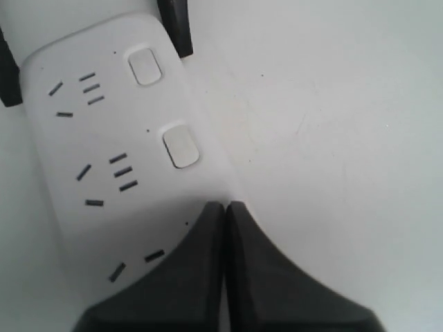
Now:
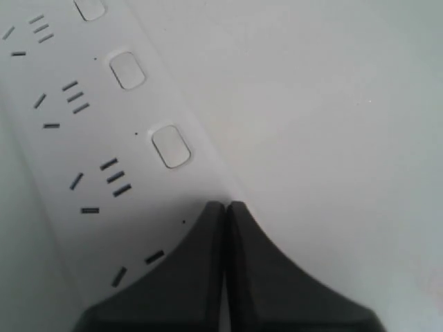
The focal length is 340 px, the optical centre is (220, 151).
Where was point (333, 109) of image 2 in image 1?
out of view
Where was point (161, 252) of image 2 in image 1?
moved
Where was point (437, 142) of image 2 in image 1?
out of view
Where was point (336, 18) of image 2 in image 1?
out of view
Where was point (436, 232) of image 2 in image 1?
out of view
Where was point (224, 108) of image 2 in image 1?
hidden
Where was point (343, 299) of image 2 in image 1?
on the gripper
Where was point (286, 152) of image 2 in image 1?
out of view
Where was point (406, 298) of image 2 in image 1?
out of view
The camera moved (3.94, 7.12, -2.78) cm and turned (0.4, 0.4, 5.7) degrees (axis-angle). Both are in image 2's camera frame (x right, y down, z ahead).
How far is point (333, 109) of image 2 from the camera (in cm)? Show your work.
In image 1: out of view, so can't triangulate
Depth ≈ 15.0 cm
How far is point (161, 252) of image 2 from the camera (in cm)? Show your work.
In image 1: it moved, so can't triangulate
Depth ≈ 13.5 cm
